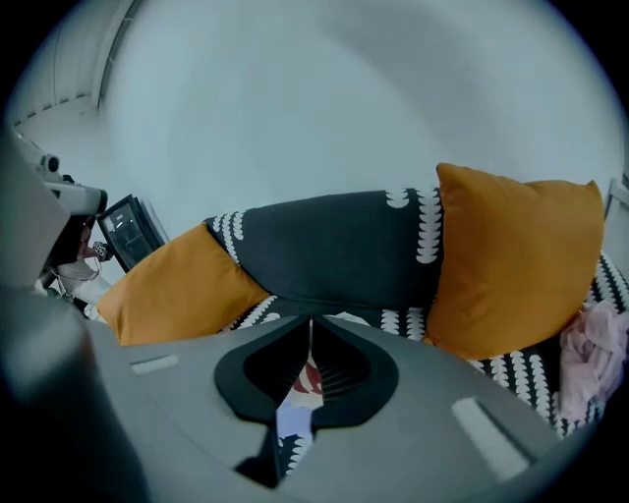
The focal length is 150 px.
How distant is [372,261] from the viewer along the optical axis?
339mm

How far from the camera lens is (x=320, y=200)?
356mm

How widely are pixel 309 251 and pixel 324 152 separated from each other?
252 millimetres

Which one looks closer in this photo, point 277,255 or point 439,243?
point 439,243

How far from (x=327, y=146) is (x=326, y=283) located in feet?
1.162

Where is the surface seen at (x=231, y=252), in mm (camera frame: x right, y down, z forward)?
(-305, 14, 501)

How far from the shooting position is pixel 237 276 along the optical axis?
463 mm

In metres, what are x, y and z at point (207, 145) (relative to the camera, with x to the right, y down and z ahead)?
(-0.372, -0.359, 0.387)

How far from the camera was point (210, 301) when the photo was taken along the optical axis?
374 mm

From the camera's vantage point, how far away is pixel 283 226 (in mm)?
391

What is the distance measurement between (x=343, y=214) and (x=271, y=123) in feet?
0.998

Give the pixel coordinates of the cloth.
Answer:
(296, 414)

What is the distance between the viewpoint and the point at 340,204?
33.1cm

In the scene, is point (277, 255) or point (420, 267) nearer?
point (420, 267)

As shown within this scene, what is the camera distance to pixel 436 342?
0.238 m

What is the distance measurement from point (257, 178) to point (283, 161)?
10.5 cm

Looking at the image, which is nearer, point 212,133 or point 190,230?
point 212,133

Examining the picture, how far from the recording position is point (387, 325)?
34.0 cm
